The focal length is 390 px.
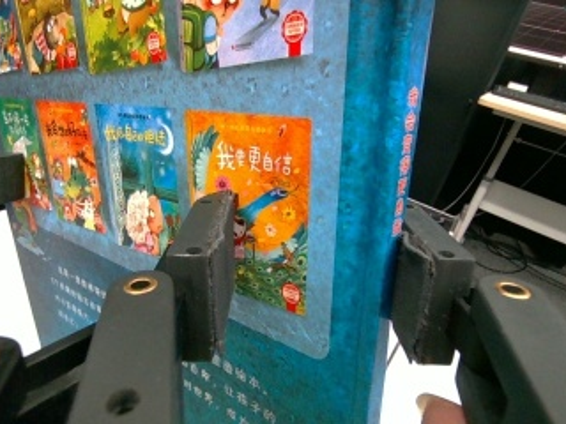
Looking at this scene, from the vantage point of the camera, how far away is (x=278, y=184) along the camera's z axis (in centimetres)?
9.1

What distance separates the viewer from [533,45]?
145.5 centimetres

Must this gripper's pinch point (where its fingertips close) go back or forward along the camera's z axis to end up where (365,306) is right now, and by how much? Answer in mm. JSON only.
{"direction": "back", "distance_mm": 25}

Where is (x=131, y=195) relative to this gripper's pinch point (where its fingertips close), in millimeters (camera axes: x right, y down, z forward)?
(-61, -15, 26)

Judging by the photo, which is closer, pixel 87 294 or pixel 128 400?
pixel 128 400

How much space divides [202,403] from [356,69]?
13.3 cm

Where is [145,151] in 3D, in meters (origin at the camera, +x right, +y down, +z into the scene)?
(-0.045, -0.020, 0.123)

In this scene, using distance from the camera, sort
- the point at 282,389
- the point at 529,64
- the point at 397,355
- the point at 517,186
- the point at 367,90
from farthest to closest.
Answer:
1. the point at 517,186
2. the point at 529,64
3. the point at 397,355
4. the point at 282,389
5. the point at 367,90

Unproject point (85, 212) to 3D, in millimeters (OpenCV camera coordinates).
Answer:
(-88, 0, 167)

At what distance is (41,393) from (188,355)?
0.027 meters

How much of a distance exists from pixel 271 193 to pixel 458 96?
5.355 ft

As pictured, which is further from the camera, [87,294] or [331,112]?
[87,294]

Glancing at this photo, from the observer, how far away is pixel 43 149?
17.4 cm

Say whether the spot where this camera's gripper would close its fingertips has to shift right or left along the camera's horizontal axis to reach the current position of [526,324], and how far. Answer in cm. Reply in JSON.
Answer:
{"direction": "right", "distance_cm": 3.5}

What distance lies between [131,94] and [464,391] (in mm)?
119

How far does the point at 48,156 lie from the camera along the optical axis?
0.566 ft

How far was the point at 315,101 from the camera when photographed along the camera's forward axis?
3.20 inches

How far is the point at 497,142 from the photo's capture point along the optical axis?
1674 mm

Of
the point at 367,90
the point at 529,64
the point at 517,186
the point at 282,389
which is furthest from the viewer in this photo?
the point at 517,186

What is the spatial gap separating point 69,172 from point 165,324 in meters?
0.133

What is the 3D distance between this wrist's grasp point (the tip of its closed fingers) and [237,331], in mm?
35

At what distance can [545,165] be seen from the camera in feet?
5.428

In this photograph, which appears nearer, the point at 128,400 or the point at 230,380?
the point at 128,400

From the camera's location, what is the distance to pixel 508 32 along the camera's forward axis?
1.319 meters

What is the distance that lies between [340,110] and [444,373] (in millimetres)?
364

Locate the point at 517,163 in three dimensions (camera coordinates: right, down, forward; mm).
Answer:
(1023, -213, 1701)

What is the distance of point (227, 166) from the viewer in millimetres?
99
